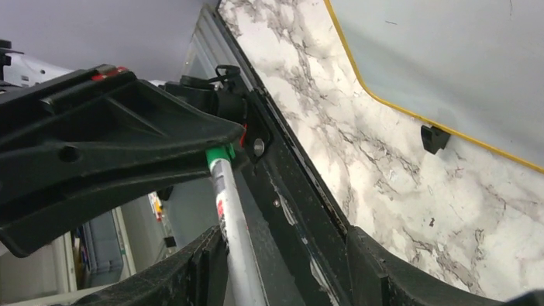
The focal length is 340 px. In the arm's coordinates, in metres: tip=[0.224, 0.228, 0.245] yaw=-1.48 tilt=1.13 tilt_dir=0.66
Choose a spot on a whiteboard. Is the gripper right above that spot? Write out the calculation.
Whiteboard: pixel (504, 70)
Where the gripper would land: (488, 207)
Error right in the image ≈ 0.046 m
Error up in the image ≈ 0.088 m
Image right, in the arm's axes = (cos(yaw), sin(yaw)) = (cos(-1.48), sin(-1.48)) = (0.091, -0.996)
Image up, in the arm's axes = (-sin(yaw), cos(yaw)) = (0.996, 0.091)
Move = error right × image right + error up × image up = 0.046 × (0.091, -0.996) + 0.088 × (0.996, 0.091) = (0.092, -0.038) m
Goal = tip + move = (0.224, 0.228) + (0.092, -0.038) = (0.316, 0.190) m
Length of the move = √(0.092² + (-0.038)²) = 0.100 m
Lined up (within 0.02 m)? 0.100 ≥ 0.02, so no
